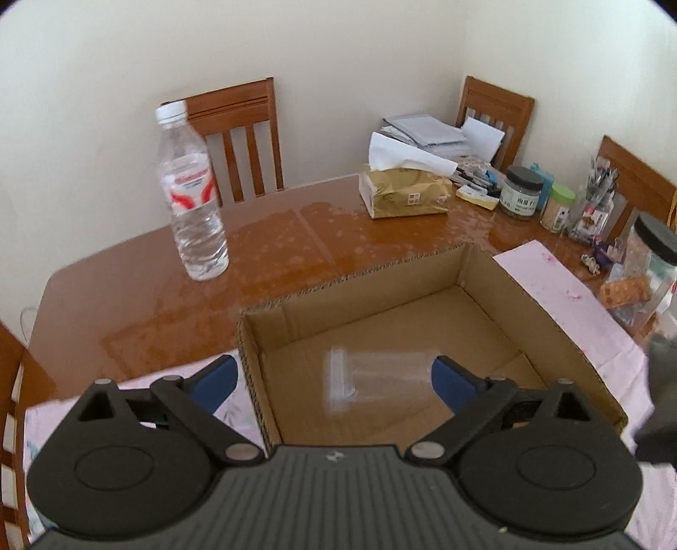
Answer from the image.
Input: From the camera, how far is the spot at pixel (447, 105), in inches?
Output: approx. 50.4 inches
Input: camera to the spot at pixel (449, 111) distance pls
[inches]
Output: approx. 51.4 inches
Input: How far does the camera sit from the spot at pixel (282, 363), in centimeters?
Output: approx. 28.1 centimeters
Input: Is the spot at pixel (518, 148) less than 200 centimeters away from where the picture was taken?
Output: yes
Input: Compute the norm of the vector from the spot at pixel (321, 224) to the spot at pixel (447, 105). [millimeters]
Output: approx. 1257 millimeters
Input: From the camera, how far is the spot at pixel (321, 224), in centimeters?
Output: approx. 46.4 centimeters
